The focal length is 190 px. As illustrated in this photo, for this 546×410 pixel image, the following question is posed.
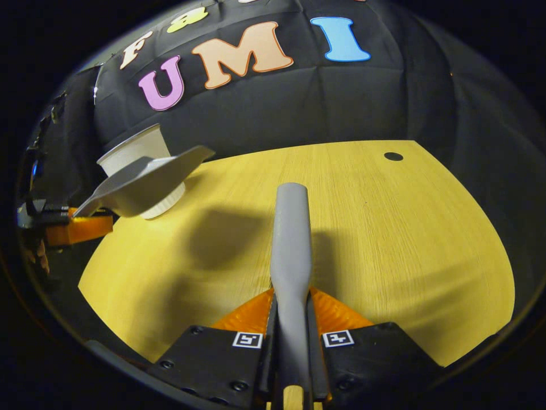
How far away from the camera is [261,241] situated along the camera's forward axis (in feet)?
0.99

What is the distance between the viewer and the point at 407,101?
426 mm

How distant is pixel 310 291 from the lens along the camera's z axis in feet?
0.39

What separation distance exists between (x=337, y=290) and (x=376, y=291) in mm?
53

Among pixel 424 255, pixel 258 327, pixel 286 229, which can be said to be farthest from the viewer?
pixel 424 255

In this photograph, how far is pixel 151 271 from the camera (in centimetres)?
29.3

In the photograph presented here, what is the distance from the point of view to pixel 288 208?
0.495 ft

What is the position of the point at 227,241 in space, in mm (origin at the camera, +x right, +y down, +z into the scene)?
(-83, 74, 318)

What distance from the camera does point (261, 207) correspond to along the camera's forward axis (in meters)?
0.38

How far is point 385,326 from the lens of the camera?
0.182ft

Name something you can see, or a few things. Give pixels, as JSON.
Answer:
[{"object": "black cloth wall", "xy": [358, 102]}, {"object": "bare yellow wood-grain tabletop", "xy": [392, 228]}]

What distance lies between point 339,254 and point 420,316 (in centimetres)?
16.5

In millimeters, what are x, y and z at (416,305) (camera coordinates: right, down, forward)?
(180, 147, 143)

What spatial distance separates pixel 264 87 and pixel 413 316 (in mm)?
768

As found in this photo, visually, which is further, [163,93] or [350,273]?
[163,93]

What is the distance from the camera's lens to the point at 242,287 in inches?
9.31

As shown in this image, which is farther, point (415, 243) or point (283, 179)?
point (283, 179)

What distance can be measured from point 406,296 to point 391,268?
0.05 m
